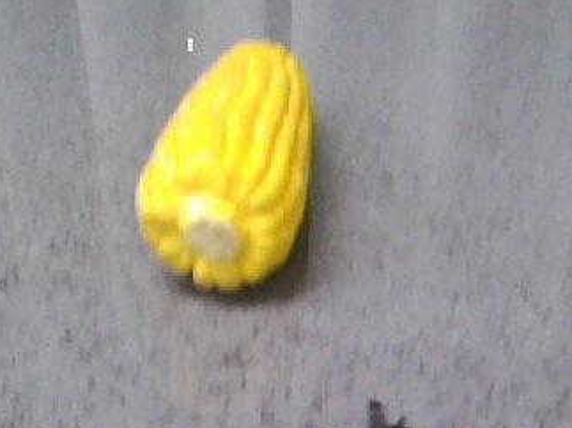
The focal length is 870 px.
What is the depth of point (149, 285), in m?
0.278
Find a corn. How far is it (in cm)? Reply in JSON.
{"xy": [225, 179], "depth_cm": 25.4}
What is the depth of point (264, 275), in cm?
28.6
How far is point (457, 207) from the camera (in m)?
0.336
